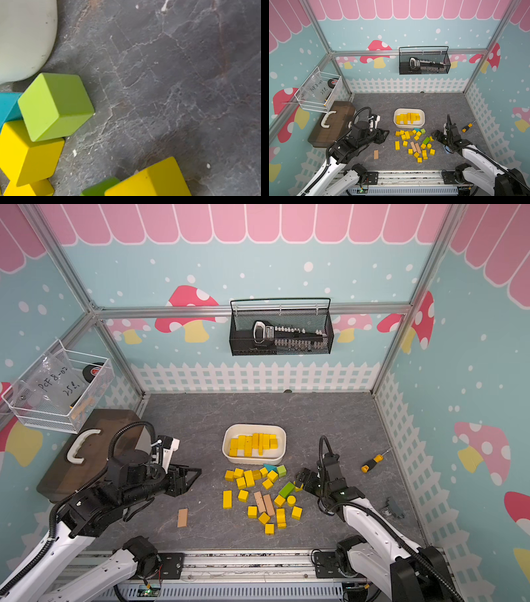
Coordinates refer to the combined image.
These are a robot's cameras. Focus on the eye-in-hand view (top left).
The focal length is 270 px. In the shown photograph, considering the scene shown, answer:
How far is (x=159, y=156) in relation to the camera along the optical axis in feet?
0.517

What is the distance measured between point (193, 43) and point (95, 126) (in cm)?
8.5

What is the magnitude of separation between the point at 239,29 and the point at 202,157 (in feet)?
0.213

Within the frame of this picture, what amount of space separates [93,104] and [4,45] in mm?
62

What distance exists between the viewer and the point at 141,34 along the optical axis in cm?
16.3

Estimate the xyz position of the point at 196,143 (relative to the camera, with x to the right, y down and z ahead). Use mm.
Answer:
(37, 22, 144)

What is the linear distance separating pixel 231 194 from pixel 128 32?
0.105 metres

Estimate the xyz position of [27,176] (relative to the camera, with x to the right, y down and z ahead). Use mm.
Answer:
(-67, 48, 191)

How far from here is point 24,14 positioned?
16.7cm

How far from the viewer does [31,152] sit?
0.184 metres

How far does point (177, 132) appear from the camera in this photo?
0.150 m

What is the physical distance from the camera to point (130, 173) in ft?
0.560

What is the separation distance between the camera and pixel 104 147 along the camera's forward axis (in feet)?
0.598

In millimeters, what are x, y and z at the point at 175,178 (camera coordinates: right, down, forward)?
(25, 39, 141)

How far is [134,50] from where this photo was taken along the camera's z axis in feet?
0.546

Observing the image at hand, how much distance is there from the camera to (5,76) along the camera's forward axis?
18.7cm
